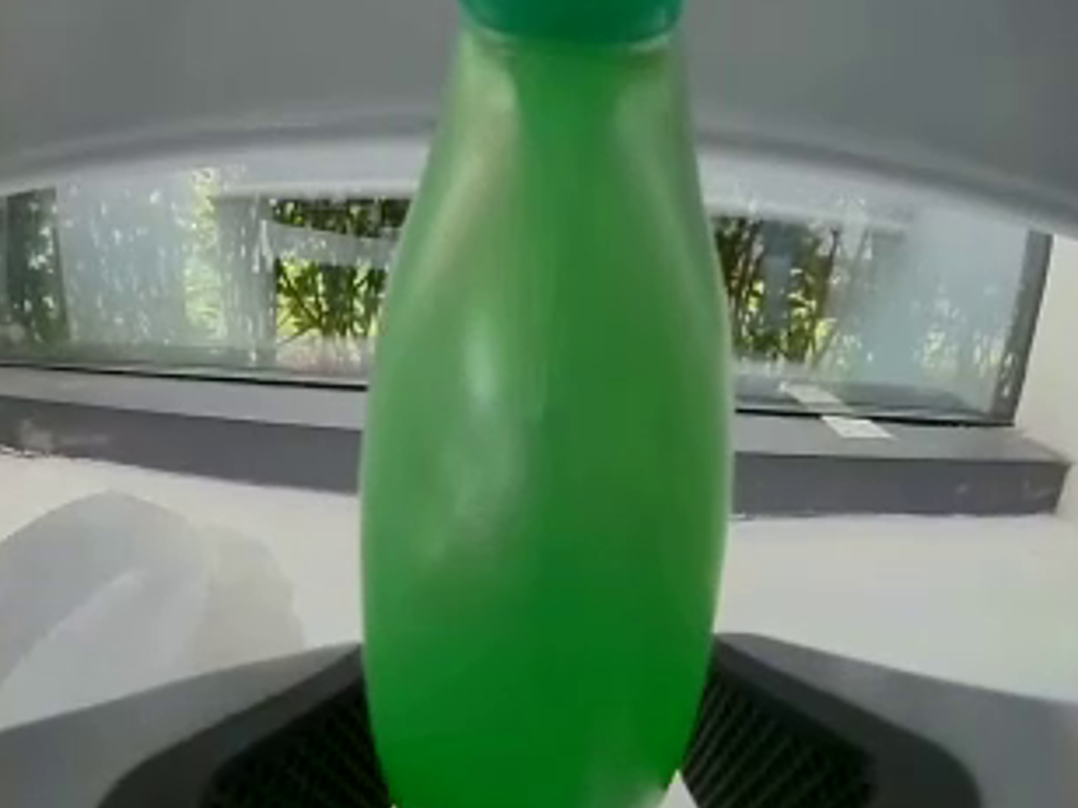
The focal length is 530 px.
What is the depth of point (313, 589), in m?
0.243
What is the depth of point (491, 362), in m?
0.065
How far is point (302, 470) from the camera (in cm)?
31.3
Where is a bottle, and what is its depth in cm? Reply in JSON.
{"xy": [551, 508], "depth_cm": 6.3}
